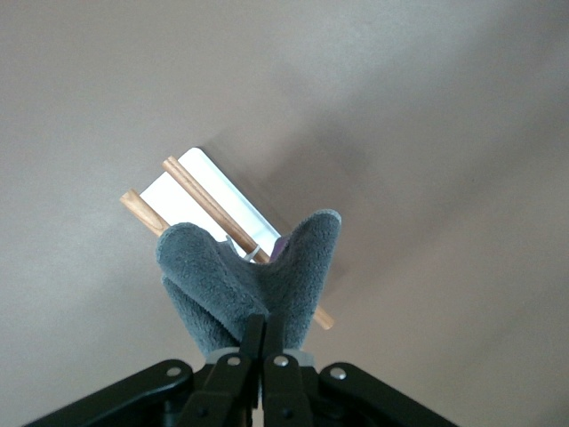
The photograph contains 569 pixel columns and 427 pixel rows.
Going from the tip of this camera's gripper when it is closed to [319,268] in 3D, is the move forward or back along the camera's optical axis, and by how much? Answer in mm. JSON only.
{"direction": "forward", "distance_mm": 49}

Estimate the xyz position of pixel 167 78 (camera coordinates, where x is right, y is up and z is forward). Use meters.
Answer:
(-0.139, 0.160, 0.396)

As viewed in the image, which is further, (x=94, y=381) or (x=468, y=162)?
(x=468, y=162)

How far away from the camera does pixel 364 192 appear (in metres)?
0.465

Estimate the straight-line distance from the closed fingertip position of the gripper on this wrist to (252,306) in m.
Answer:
0.020

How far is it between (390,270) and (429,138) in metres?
0.192

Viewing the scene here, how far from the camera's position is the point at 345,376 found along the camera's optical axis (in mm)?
108

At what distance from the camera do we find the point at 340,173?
454 millimetres

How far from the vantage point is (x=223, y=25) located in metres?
0.398

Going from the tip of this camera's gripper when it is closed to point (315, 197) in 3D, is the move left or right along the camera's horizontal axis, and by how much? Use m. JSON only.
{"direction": "right", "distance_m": 0.047}

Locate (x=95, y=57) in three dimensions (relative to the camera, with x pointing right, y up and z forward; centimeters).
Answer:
(-21.3, 17.7, 37.9)

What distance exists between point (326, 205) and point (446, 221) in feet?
0.600

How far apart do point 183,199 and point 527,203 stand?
49.7cm

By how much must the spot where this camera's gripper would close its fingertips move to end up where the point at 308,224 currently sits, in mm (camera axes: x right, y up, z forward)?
(25, 57, 72)

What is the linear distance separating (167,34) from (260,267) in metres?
0.313

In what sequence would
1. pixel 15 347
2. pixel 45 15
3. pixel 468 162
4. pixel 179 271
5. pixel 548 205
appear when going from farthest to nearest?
pixel 548 205
pixel 468 162
pixel 15 347
pixel 45 15
pixel 179 271

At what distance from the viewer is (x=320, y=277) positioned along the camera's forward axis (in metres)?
0.212

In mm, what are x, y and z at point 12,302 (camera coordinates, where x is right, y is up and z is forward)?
(-326, -100, 405)

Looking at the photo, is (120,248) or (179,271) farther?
(120,248)

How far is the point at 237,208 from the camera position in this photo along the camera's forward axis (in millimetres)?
427

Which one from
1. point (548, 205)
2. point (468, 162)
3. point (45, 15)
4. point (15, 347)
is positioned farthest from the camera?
point (548, 205)

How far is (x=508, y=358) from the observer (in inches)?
21.95

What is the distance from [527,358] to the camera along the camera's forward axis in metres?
0.565

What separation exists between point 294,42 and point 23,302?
45.1cm

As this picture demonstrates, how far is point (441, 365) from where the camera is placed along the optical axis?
1.756 feet

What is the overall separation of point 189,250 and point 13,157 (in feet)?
1.071

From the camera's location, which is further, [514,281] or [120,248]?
[514,281]
